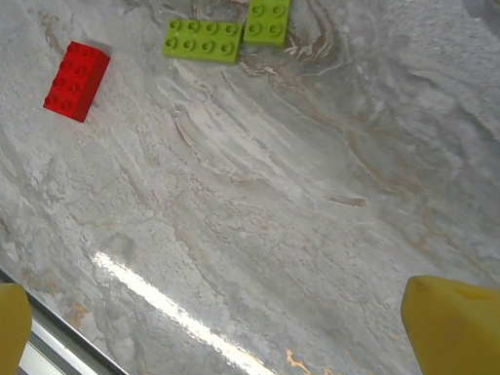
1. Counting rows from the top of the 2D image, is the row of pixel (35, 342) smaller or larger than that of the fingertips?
Larger
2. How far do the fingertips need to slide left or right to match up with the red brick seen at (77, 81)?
Left by 0.114 metres
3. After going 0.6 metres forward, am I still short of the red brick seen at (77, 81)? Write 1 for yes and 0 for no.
0
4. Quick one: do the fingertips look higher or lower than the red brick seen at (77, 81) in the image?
Lower
